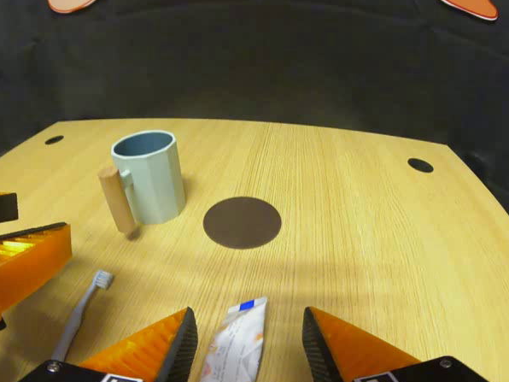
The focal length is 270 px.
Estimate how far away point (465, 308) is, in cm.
19.8
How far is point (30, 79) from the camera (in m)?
0.557
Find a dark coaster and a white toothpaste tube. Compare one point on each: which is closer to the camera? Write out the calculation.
Dark coaster: pixel (240, 218), depth ≈ 32.0 cm
White toothpaste tube: pixel (232, 359), depth ≈ 16.8 cm
Compare the depths: 16.8 < 32.0
Answer: white toothpaste tube
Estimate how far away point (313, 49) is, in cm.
43.3
